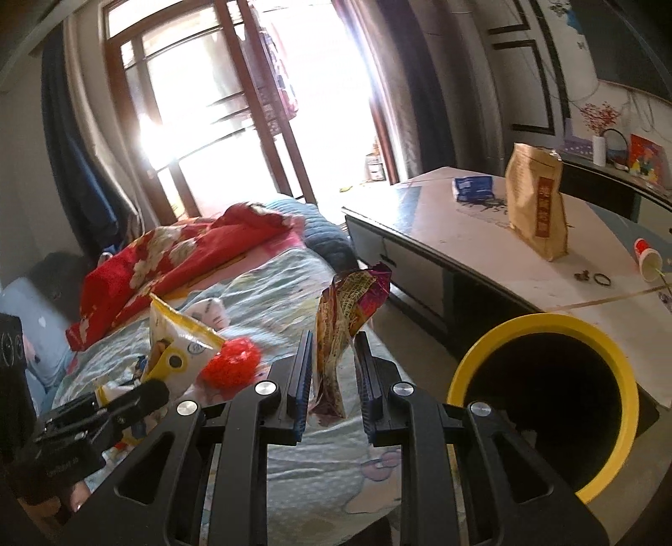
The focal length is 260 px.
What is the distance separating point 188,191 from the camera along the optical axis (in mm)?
1425

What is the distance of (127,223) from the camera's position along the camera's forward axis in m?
1.029

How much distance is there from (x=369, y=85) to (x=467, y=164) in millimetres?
1000

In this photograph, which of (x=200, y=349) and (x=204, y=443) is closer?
(x=204, y=443)

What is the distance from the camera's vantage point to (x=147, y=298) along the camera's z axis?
0.532 metres

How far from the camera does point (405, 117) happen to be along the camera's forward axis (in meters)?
1.435

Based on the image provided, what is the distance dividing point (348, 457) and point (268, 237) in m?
0.533

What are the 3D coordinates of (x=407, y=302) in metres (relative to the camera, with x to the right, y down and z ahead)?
(0.298, 0.105, 1.019)

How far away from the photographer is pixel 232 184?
1.578m

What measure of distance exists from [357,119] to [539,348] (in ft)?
8.408

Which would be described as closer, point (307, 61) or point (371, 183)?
point (307, 61)

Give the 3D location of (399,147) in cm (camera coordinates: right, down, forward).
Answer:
(46.2, -91.8, 163.7)

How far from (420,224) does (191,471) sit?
81.9 centimetres

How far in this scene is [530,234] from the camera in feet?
1.587

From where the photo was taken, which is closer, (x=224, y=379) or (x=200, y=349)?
(x=200, y=349)

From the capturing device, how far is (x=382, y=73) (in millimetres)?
1303

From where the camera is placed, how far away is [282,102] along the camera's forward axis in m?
1.419
